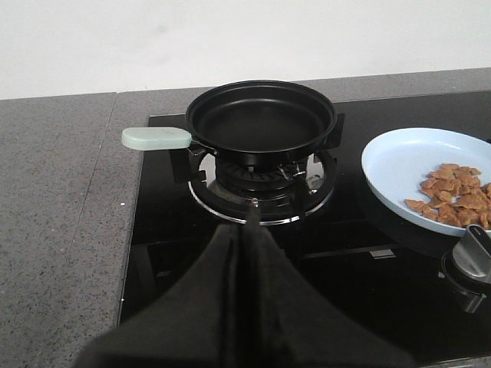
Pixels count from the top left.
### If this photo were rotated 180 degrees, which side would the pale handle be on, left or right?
right

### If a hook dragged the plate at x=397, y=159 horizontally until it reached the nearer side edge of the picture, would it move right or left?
right

